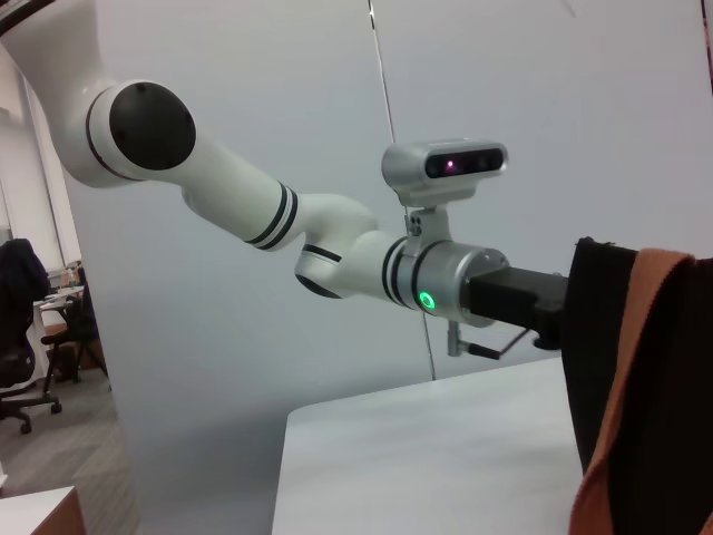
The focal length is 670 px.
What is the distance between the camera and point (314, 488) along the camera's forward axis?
23.56 inches

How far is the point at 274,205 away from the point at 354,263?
0.274 feet

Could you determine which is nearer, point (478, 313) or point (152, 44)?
point (478, 313)

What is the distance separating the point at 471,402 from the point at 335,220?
29.7cm

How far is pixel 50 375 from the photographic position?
466.0 centimetres

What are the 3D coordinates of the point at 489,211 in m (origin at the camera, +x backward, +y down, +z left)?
(-0.843, -0.072, -0.157)

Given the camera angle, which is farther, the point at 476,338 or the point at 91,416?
the point at 91,416

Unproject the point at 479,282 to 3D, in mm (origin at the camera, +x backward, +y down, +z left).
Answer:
(-468, 9, -80)

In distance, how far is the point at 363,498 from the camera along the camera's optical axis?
0.564 meters

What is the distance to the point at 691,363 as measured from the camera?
0.949ft

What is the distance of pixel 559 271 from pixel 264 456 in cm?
44.2

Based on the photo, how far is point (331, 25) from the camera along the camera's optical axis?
79.7 centimetres

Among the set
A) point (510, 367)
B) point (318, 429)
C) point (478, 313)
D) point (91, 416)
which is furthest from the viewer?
point (91, 416)

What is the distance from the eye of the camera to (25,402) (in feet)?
13.344

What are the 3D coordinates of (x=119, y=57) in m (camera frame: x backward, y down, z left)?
(-0.782, -0.243, 0.281)

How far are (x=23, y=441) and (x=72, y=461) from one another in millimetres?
624

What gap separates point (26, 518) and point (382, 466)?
0.871 metres

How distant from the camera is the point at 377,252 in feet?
1.801

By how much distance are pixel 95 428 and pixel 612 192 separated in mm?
3265

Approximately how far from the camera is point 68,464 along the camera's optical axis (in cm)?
301.2

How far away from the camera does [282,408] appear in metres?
0.851

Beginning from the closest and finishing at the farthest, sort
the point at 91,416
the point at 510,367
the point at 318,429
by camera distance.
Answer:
the point at 318,429, the point at 510,367, the point at 91,416
